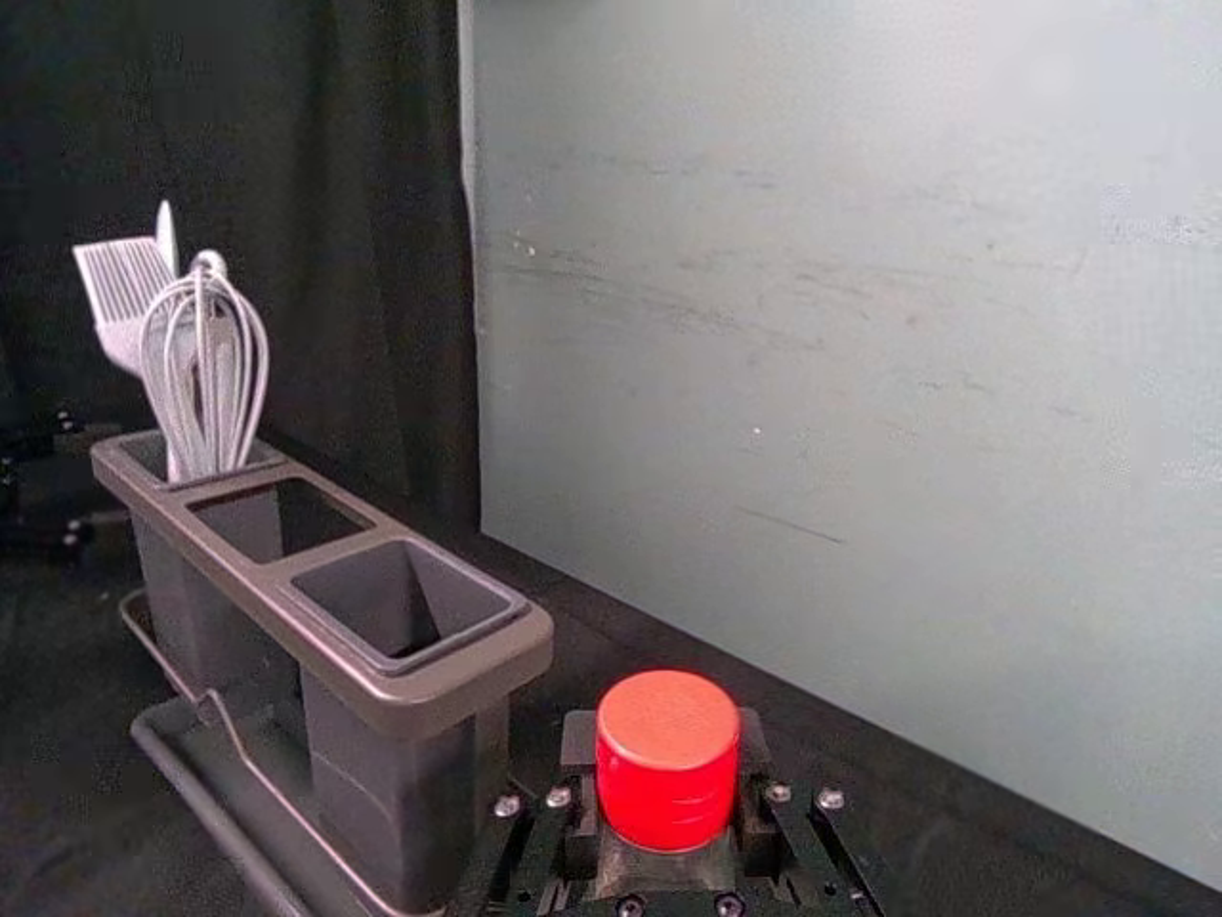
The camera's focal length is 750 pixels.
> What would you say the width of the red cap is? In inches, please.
1.0 inches.
